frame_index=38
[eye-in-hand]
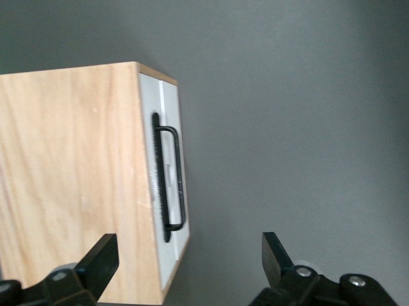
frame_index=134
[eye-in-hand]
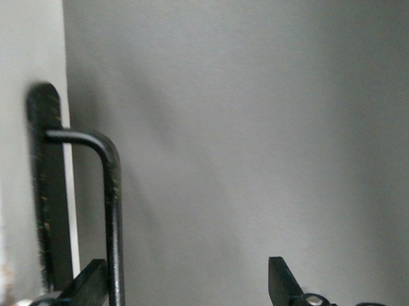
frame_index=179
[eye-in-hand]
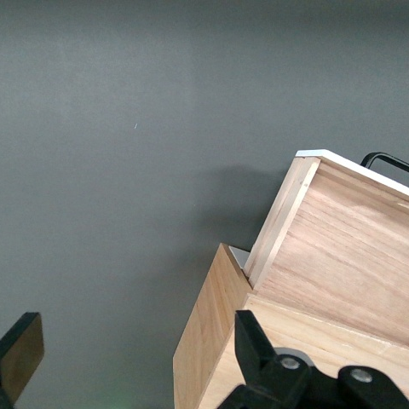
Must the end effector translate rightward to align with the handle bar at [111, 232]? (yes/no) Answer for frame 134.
no
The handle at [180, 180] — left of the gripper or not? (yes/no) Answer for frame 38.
yes
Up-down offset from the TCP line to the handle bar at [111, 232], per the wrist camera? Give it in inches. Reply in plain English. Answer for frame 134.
1.3 inches up in the tool frame.
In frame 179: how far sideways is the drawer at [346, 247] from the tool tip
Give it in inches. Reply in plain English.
Roughly 11.1 inches right for the drawer at [346, 247].
